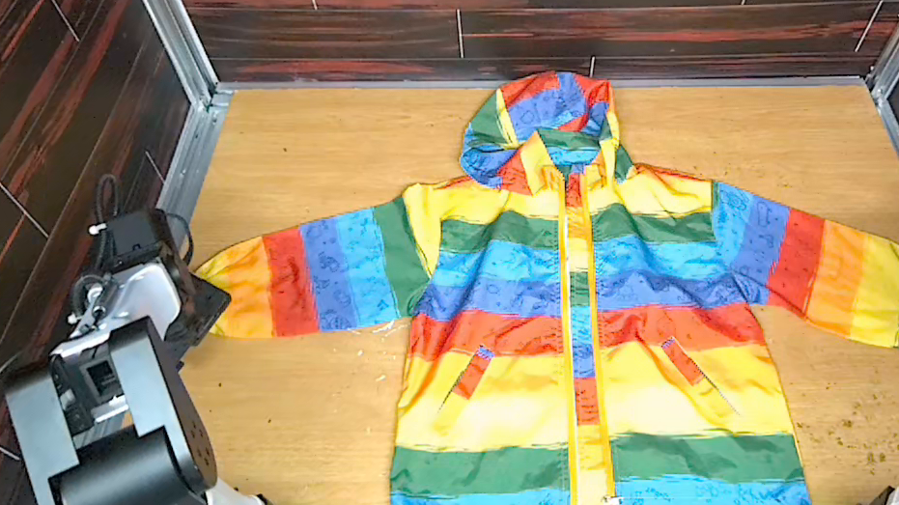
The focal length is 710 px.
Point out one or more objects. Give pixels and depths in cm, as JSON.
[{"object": "rainbow striped zip jacket", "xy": [575, 325], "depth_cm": 94.4}]
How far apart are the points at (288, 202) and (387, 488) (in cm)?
45.7
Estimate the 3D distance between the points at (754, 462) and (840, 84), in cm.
69.2
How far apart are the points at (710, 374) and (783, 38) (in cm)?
58.8
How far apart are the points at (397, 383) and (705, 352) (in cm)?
39.8
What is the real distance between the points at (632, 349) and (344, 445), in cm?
37.7
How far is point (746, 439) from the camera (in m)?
0.853
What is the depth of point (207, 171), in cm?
112.4
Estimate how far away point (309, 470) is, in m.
0.839
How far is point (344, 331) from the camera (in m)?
0.945
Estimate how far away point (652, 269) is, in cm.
98.9
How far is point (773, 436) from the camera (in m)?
0.852
